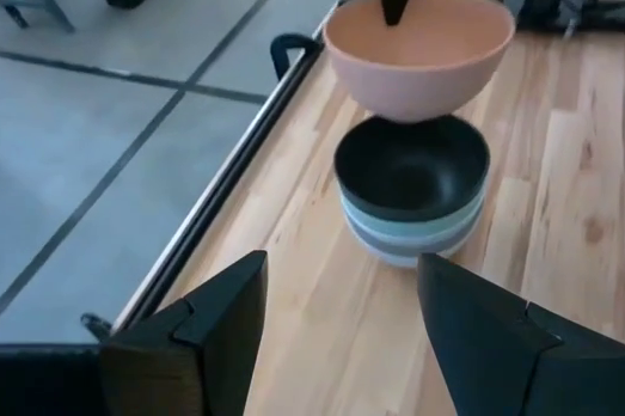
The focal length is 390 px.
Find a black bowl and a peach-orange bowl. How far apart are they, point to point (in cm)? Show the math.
Black bowl: at (414, 165), depth ≈ 41.7 cm
Peach-orange bowl: at (422, 89), depth ≈ 28.0 cm
Difference across the image ≈ 5.1 cm
Depth difference = 41.7 − 28.0 = 13.7 cm
Total distance = √(difference across the image² + depth difference²) = √(5.1² + 13.7²) = 14.6 cm
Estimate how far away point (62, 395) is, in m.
0.035
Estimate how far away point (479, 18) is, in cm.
32.7
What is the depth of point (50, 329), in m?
1.517
